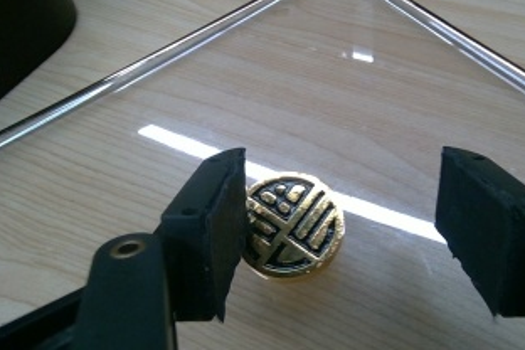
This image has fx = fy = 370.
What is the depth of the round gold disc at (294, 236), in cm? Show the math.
Physical size ≈ 2.7 cm
Edges: (294, 174), (294, 276)
Apparent size = 276 − 174 = 102 px
Distance = focal length × physical size / apparent size = 370 × 2.7 / 102 = 9.8 cm
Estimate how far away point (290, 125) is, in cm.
16.3
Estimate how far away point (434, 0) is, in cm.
20.2
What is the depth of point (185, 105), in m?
0.173
